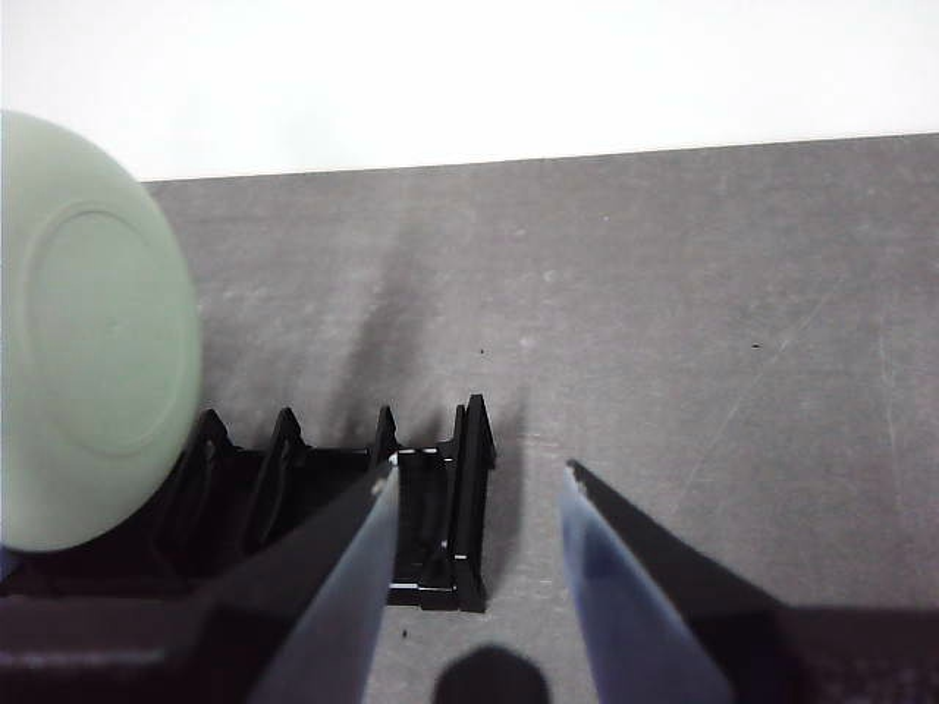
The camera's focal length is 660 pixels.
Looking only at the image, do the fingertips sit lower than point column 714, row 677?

no

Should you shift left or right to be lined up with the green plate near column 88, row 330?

left

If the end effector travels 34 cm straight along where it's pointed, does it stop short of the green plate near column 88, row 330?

no

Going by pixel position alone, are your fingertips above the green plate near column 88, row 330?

no

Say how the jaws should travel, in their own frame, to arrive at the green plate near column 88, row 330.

17.9 cm to the left, then 2.9 cm down, then 17.1 cm forward

